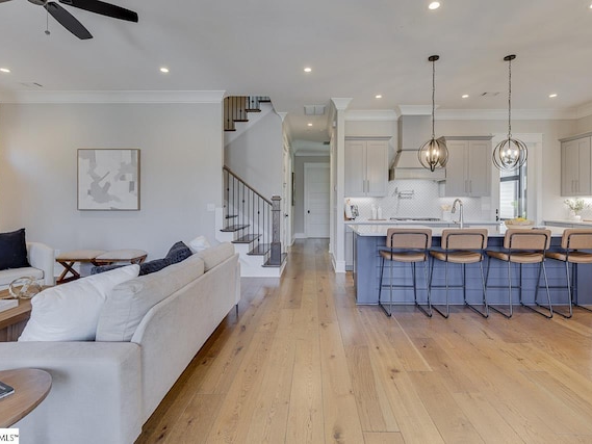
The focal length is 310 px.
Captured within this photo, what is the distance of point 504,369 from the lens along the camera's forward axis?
222 cm

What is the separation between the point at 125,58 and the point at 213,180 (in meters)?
2.06

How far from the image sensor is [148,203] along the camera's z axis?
5379 mm

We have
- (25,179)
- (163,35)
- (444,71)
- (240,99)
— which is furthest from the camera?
(240,99)

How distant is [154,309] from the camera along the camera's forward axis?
5.24 ft

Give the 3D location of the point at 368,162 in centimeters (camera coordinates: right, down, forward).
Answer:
(138, -112, 585)

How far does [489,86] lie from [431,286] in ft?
11.0

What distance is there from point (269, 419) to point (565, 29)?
15.0 feet

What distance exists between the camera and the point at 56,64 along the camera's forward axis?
4.28 meters

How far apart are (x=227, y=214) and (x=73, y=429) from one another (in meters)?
4.82

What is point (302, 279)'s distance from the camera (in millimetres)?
5034

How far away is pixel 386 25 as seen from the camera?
125 inches

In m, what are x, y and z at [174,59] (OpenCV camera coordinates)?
(-1.58, -2.11, 4.09)

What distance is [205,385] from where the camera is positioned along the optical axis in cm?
210

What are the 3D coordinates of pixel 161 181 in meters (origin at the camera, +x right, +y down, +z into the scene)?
(-2.28, -0.69, 5.37)

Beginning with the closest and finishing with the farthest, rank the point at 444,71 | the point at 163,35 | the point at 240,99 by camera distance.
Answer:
1. the point at 163,35
2. the point at 444,71
3. the point at 240,99

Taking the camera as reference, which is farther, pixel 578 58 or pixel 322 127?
pixel 322 127

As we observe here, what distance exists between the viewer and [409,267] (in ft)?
12.4

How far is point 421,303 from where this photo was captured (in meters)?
3.77

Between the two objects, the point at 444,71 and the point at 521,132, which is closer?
the point at 444,71

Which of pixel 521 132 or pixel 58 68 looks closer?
pixel 58 68

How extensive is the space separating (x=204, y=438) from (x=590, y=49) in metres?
5.47

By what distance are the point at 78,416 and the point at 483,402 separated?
2.11m
